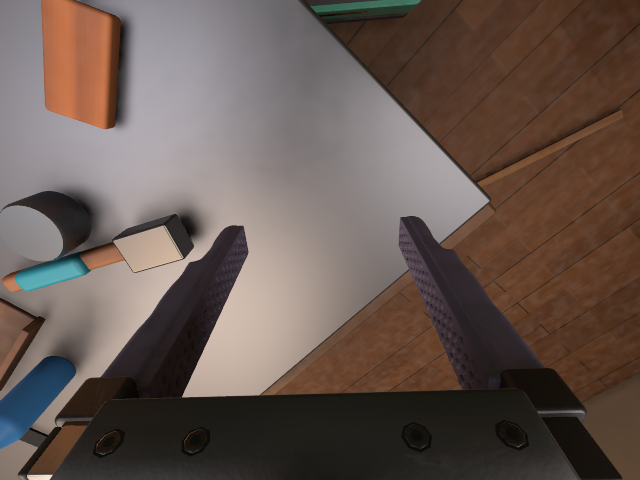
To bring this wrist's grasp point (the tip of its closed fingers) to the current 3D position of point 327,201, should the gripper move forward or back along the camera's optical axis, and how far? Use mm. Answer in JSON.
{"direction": "forward", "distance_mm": 259}

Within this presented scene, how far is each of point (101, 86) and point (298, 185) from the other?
0.245 m

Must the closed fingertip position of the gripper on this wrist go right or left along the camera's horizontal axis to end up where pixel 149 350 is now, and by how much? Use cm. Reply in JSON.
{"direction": "left", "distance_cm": 4.8}

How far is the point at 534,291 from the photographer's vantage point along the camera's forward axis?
4.567 ft

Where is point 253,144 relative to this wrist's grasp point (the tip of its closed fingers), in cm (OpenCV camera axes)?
(-8.5, -11.7, 22.8)

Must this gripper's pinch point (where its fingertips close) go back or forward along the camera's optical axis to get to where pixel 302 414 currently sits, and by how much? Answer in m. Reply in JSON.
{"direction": "back", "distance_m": 0.112}

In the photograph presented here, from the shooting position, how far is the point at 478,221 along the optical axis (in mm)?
501

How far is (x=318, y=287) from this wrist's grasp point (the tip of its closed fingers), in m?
0.330

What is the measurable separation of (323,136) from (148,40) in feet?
0.718

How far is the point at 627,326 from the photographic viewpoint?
146.8 centimetres

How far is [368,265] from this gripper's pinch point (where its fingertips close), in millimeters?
313

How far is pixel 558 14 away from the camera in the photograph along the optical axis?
3.122ft

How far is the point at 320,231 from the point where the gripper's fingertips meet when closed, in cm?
27.9

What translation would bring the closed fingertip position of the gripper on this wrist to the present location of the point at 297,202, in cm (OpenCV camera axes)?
(-3.2, -4.8, 26.1)

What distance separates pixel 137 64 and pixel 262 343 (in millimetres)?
434

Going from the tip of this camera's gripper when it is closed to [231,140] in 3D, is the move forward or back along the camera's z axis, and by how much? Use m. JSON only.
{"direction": "forward", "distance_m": 0.226}

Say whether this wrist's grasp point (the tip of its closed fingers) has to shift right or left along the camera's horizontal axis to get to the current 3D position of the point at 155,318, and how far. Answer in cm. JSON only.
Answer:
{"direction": "left", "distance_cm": 5.3}

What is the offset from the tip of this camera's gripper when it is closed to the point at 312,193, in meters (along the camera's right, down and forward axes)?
(-0.011, -0.060, 0.255)

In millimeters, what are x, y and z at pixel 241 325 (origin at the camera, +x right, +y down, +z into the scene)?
(-131, 142, 526)

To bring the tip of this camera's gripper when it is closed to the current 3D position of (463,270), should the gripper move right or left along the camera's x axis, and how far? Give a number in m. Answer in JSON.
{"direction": "right", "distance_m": 0.050}
